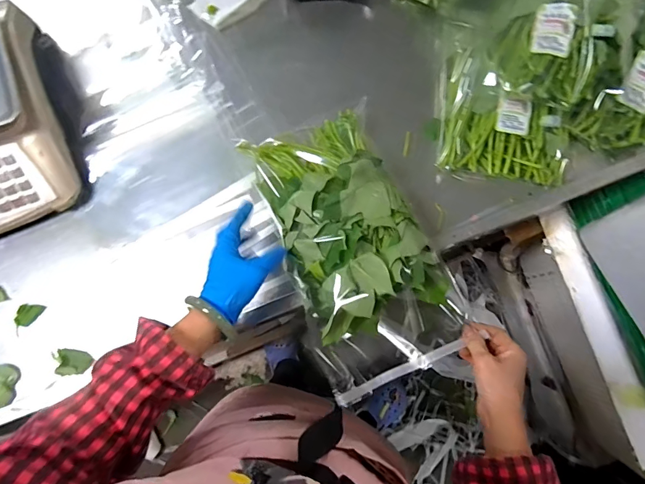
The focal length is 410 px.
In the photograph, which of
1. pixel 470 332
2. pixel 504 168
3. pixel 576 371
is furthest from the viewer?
pixel 576 371

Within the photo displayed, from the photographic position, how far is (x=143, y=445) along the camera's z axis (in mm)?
418

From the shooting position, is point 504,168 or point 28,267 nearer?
point 504,168

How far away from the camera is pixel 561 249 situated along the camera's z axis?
2.521 feet

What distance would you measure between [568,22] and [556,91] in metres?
0.094

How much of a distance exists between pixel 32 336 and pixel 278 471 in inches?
20.27

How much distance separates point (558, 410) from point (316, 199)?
0.952 metres

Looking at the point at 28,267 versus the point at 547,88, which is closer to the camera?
the point at 547,88

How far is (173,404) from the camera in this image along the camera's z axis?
133.5cm

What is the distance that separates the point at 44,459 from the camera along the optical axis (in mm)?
363

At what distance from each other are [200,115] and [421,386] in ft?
3.583

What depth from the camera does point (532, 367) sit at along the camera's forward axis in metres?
1.103

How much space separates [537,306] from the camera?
105.7 centimetres

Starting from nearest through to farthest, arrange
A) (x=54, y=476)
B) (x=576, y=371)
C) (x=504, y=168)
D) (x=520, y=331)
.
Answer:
(x=54, y=476), (x=504, y=168), (x=576, y=371), (x=520, y=331)

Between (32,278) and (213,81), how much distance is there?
1.383 feet

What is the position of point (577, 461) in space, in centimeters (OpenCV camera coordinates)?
(66.4, 57.1, 100.6)

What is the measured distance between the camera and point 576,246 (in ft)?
2.467

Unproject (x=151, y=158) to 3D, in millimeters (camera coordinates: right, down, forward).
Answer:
(-273, -135, 677)

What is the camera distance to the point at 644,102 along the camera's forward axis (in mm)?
571

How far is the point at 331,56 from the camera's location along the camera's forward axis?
2.348 feet

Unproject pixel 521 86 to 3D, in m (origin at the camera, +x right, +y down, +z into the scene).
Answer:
(0.279, -0.218, 0.548)

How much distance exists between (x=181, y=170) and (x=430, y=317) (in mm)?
951

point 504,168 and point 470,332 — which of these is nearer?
point 470,332
